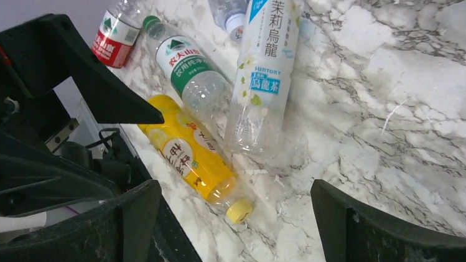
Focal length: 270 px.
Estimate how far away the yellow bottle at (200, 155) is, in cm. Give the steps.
True size ≈ 6.2 cm
Edges: (180, 174), (214, 143)
Size in the image = sqrt((214 - 180)^2 + (174 - 143)^2) = 46 px
Distance from the camera = focal length * true size / size in the image = 270 * 6.2 / 46 = 36.4 cm
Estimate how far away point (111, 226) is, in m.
0.094
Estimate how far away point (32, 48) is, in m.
0.210
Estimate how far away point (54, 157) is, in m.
0.174
